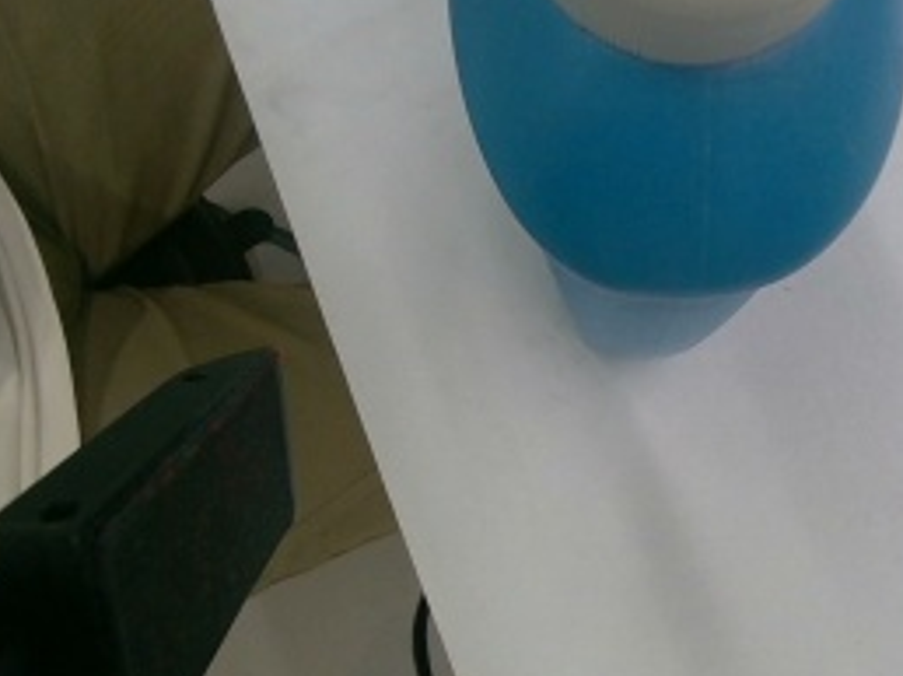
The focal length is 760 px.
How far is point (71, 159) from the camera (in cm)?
38.5
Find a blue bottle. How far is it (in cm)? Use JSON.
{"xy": [684, 134], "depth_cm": 7.5}
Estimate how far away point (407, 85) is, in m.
0.255
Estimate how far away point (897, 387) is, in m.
0.238
